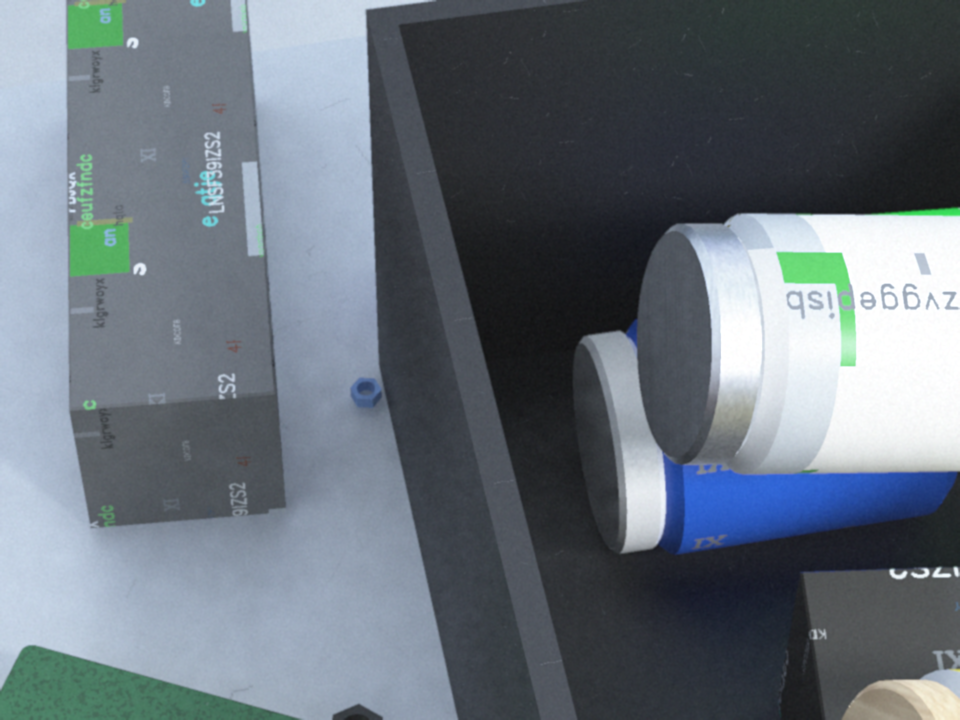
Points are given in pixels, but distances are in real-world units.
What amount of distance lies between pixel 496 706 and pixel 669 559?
6.37 inches

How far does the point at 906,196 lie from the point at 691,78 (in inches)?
4.26

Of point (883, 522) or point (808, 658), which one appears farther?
point (883, 522)

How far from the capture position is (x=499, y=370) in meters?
0.92

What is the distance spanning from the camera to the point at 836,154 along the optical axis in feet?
2.86

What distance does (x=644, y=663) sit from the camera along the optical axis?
0.84m

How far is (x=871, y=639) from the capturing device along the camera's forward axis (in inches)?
29.83

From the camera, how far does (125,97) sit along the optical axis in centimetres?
91.6

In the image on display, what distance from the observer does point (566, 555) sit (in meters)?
0.86

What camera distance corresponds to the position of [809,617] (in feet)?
2.50

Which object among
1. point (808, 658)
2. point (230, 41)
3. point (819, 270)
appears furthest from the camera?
point (230, 41)

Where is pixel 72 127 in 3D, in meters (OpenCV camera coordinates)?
(-0.143, -0.082, 0.906)

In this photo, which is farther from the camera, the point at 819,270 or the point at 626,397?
the point at 626,397

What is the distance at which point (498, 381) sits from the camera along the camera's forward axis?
914mm

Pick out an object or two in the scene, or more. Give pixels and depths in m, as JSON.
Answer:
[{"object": "box", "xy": [168, 265], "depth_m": 0.865}]

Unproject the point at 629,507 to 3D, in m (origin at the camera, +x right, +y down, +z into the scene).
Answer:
(0.047, 0.047, 0.816)

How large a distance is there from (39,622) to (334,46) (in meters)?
0.29

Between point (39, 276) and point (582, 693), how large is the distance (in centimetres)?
26.6
